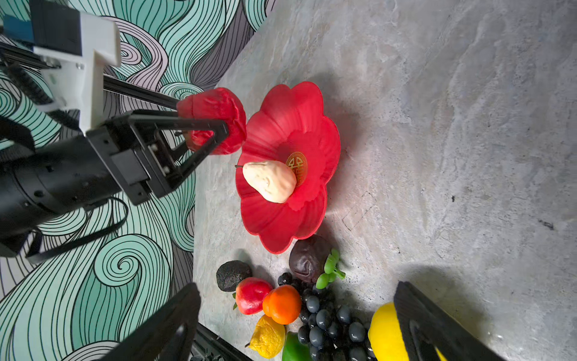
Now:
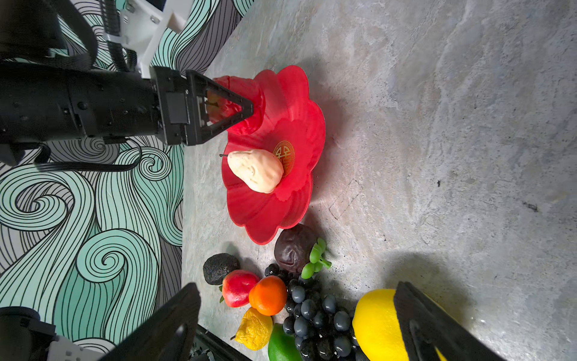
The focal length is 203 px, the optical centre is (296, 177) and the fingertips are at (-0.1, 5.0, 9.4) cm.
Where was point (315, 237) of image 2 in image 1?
[328, 248]
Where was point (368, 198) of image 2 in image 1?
[381, 211]
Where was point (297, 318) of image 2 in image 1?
[312, 328]
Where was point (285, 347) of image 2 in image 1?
[299, 355]
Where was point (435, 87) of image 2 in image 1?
[448, 104]
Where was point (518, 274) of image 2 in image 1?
[535, 291]
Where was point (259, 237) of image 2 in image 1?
[273, 246]
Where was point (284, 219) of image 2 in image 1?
[298, 229]
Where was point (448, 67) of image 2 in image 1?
[461, 86]
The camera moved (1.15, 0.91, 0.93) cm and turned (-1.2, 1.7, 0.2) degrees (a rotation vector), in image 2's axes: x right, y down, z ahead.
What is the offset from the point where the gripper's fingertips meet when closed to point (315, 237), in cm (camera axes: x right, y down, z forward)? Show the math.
Match in image 1: (328, 248)
Lens distortion: small
Corrected for the turn = (328, 248) rotated by (1.2, -1.7, -0.2) degrees = (322, 243)
Disparity in x = 322 - 315 = 7 px, too small to triangulate
Estimated depth: about 26.6 cm
Right of the camera: about 2.4 cm
Down from the camera: about 7.3 cm
Offset = (right, down, depth) - fingertips = (2.4, 7.3, 26.6) - (-0.1, 5.0, 9.4) = (2.5, 2.3, 17.2) cm
Between the fingers? no
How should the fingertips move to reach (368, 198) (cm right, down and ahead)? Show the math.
Match in image 1: (381, 211)
Lens distortion: small
Corrected for the turn = (381, 211) rotated by (1.2, -1.7, -0.2) degrees = (374, 206)
Disparity in y = 206 - 198 = 8 px, too small to triangulate
Estimated depth: about 24.1 cm
Right of the camera: about 8.5 cm
Down from the camera: about 2.3 cm
Offset = (right, down, depth) - fingertips = (8.5, 2.3, 24.1) - (-0.1, 5.0, 9.4) = (8.6, -2.7, 14.7) cm
Between the fingers? no
